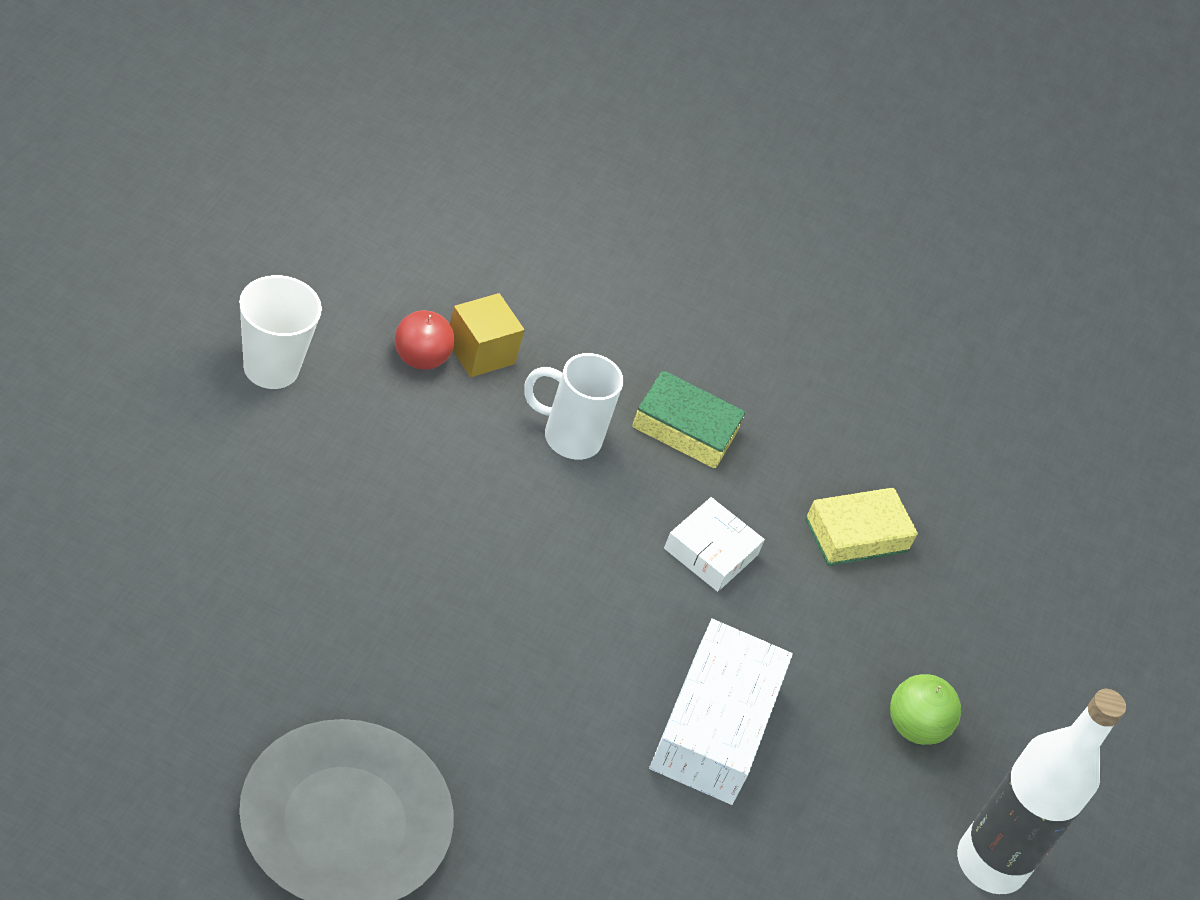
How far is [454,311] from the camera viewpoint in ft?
7.82

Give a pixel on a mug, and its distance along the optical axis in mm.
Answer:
[578, 404], 2287 mm

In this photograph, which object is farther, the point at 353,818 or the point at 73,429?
the point at 73,429

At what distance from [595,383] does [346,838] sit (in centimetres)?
61.3

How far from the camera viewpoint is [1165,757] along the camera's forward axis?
227.1cm

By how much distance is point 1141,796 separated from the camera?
7.321 feet

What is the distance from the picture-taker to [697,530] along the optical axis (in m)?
2.29

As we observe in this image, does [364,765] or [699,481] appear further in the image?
[699,481]

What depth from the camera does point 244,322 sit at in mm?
2251

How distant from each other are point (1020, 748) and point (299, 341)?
883 mm

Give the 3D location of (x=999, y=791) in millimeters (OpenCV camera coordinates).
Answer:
(389, 332, 2049)

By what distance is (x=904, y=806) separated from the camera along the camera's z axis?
2.16m

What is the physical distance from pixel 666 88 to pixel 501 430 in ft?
2.17

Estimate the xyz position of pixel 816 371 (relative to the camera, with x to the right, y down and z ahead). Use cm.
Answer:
(25.9, -9.4, 252.3)

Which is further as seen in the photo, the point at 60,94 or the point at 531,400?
the point at 60,94

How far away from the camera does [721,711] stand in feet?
6.92

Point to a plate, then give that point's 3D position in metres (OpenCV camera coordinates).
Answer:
(346, 812), at (-0.242, 0.346, 2.011)

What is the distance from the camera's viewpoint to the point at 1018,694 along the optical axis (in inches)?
89.84

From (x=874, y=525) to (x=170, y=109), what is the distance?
3.256ft
